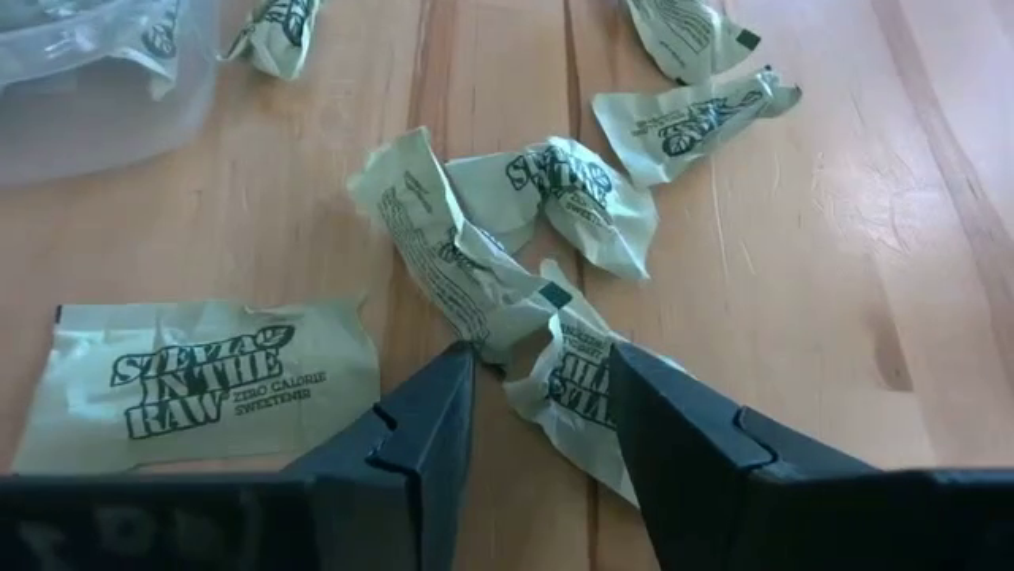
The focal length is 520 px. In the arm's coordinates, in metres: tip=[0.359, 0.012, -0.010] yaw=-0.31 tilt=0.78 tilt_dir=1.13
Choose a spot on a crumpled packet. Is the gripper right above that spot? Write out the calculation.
Crumpled packet: at (577, 373)
Where the gripper would land: (553, 371)
Gap right in the picture ≈ 0.004 m
Gap up in the picture ≈ -0.001 m
Picture right, in the arm's axes = (cos(yaw), sin(yaw)) = (cos(-0.31), sin(-0.31)) = (0.952, -0.305)
Picture up, in the arm's axes = (-sin(yaw), cos(yaw)) = (0.305, 0.952)
Move = gap right × picture right + gap up × picture up = 0.004 × (0.952, -0.305) + (-0.001) × (0.305, 0.952) = (0.004, -0.002) m
New position = tip + move = (0.359, 0.012) + (0.004, -0.002) = (0.363, 0.010) m
Length of the move = √(0.004² + (-0.002)²) = 0.004 m
Lined up (within 0.02 m)? 0.004 < 0.02, so yes
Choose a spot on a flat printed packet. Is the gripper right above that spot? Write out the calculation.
Flat printed packet: at (214, 381)
Where the gripper would land: (553, 371)
Gap right in the picture ≈ -0.068 m
Gap up in the picture ≈ -0.005 m
Picture right, in the arm's axes = (cos(yaw), sin(yaw)) = (cos(-0.31), sin(-0.31)) = (0.952, -0.305)
Picture up, in the arm's axes = (-sin(yaw), cos(yaw)) = (0.305, 0.952)
Move = gap right × picture right + gap up × picture up = -0.068 × (0.952, -0.305) + (-0.005) × (0.305, 0.952) = (-0.066, 0.016) m
New position = tip + move = (0.359, 0.012) + (-0.066, 0.016) = (0.293, 0.028) m
Length of the move = √((-0.066)² + 0.016²) = 0.068 m
Lined up (within 0.02 m)? 0.068 ≥ 0.02, so no
